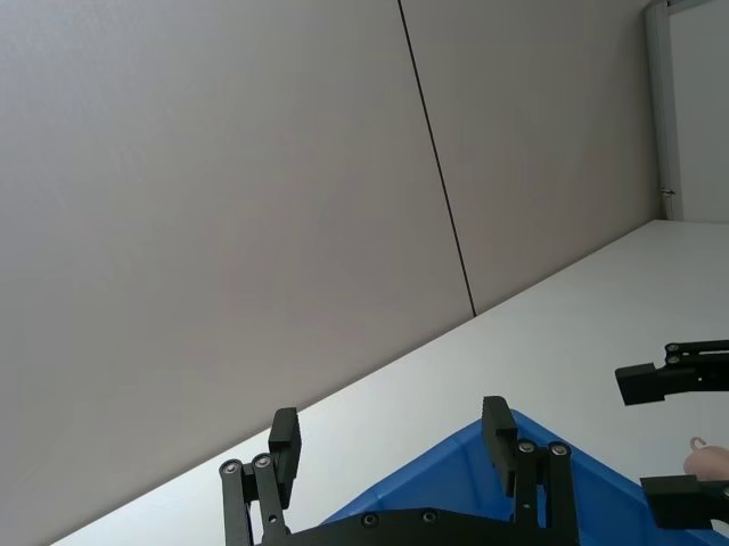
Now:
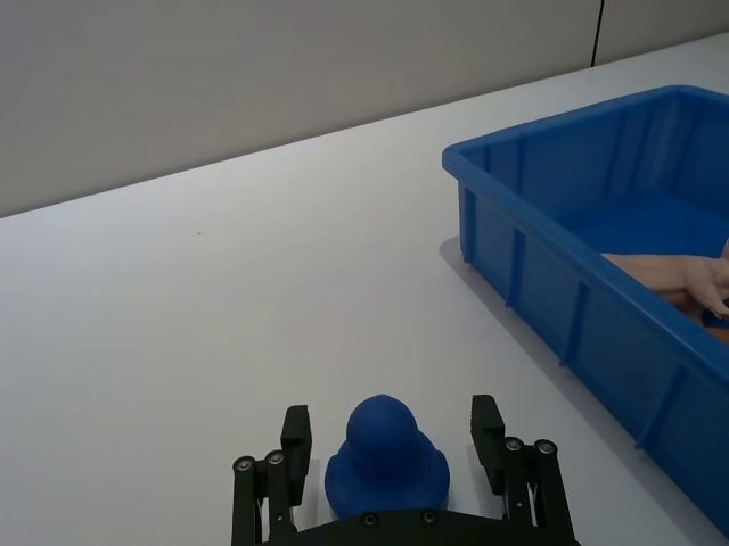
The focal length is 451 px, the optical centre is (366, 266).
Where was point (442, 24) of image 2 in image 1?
[334, 326]
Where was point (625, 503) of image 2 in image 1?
out of view
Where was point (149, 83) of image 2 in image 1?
[76, 450]
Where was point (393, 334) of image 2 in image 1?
out of view
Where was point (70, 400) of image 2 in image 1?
out of view
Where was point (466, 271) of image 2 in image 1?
out of view
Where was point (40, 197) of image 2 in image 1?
out of view
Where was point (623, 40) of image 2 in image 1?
[494, 289]
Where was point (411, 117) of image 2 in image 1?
[322, 413]
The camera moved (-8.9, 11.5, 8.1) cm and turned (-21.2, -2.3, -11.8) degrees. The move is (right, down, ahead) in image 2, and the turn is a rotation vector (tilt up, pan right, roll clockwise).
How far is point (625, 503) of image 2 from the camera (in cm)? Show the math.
Match in image 1: out of view, so can't triangulate
Depth by eye ~ 16.4 cm
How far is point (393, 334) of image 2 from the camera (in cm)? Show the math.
Match in image 1: out of view, so can't triangulate
Depth by eye ~ 23.8 cm
